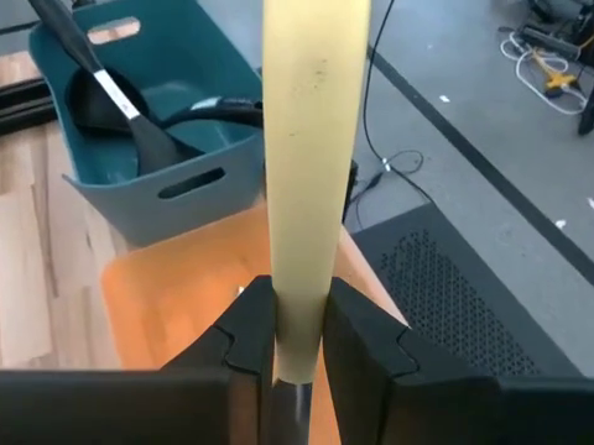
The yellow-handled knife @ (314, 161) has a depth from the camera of 0.08 m.
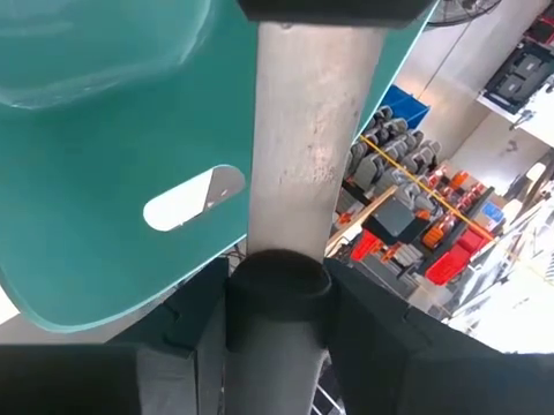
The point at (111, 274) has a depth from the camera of 0.14 m.
